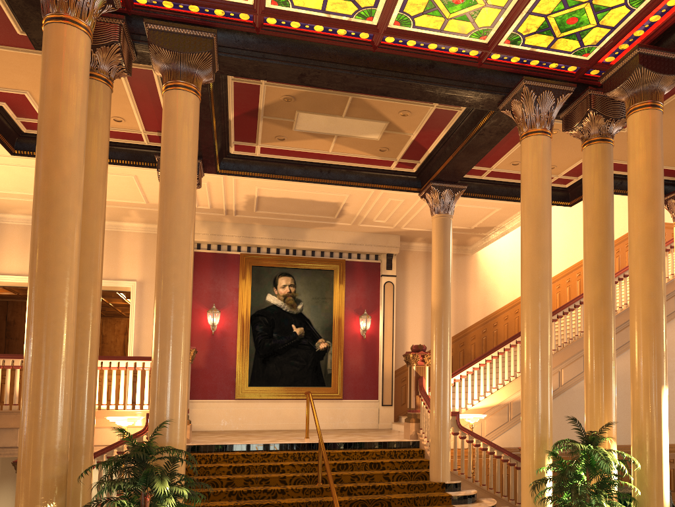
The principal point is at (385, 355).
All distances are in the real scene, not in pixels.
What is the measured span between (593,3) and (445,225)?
4337mm

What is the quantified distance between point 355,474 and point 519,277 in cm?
864

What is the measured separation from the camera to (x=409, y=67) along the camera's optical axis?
648 cm

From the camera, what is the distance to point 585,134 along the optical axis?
690cm

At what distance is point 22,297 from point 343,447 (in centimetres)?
984

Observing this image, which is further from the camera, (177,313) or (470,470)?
(470,470)

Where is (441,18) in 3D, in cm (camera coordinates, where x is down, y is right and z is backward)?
(-344, 55, -585)

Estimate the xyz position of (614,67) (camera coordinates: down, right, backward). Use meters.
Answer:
(-3.09, 2.45, -6.16)

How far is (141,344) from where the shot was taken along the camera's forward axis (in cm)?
1320

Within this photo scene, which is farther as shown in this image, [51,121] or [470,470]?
[470,470]

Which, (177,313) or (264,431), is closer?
(177,313)

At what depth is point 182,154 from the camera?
559cm

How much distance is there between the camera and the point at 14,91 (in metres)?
7.29

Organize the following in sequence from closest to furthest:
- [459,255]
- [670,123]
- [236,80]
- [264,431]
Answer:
1. [236,80]
2. [670,123]
3. [264,431]
4. [459,255]

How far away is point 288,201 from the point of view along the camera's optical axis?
1180 cm

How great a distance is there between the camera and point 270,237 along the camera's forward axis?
44.2ft

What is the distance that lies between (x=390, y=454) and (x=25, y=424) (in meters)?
6.43

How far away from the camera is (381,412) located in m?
14.1

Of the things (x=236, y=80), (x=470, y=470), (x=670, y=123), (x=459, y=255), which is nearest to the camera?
(x=236, y=80)

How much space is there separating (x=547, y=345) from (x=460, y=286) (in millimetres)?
8970

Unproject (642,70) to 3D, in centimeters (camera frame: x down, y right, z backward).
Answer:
(-292, 262, -587)

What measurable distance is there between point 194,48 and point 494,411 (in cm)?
802

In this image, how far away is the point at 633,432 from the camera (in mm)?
5912
